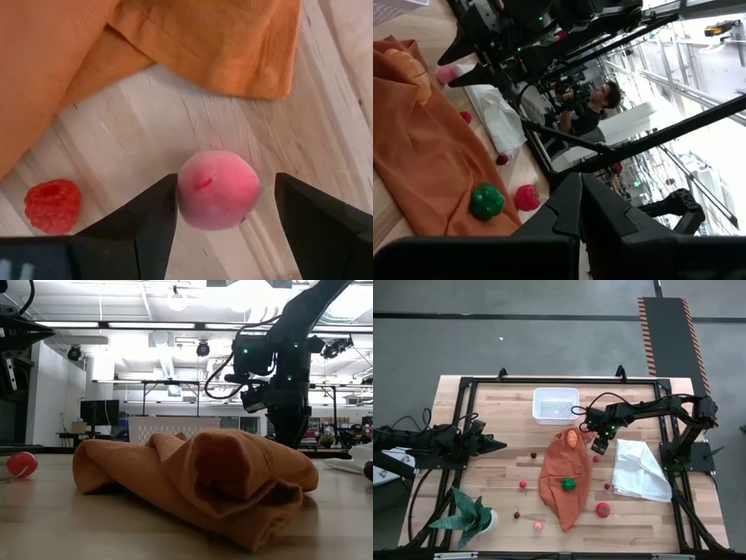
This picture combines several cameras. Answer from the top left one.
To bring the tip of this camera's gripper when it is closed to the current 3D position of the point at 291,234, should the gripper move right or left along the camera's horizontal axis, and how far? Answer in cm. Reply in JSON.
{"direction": "right", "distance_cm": 1.8}

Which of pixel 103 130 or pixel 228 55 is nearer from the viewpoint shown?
pixel 228 55

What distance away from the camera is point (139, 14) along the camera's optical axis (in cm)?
9.8

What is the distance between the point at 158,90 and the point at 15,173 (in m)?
0.088

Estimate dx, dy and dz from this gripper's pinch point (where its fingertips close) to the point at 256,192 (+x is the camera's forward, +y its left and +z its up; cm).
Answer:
(-1.0, -0.8, -0.2)

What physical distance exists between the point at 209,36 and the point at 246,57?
16mm

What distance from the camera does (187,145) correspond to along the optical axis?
0.116 meters

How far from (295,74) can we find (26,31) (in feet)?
0.355

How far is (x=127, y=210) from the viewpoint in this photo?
7.3 cm

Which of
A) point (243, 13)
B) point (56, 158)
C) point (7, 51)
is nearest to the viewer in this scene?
point (243, 13)

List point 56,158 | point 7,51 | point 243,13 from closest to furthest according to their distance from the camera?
1. point 243,13
2. point 7,51
3. point 56,158

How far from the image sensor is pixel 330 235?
6.4 centimetres

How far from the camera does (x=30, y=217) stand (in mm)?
118

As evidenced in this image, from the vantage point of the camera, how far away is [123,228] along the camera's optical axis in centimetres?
6.3

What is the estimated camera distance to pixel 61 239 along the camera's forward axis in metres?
0.037

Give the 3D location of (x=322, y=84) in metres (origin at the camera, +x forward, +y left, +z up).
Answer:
(0.100, -0.056, 0.023)

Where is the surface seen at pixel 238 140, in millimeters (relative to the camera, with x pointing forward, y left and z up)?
(112, -23, 0)

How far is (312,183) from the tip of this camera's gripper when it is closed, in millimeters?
38

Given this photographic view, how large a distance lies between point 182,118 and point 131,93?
0.99 inches

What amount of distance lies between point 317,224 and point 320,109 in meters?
0.052

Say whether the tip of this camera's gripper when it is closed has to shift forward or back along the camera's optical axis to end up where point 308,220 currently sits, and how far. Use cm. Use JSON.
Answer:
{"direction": "back", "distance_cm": 3.3}

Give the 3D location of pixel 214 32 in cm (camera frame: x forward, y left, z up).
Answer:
(9.0, -1.0, 3.8)

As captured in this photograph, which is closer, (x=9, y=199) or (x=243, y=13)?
(x=243, y=13)

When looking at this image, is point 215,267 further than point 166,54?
Yes

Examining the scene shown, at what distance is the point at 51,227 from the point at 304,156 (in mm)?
119

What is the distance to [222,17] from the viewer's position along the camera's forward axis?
0.285 ft

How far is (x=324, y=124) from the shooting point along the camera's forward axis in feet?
0.338
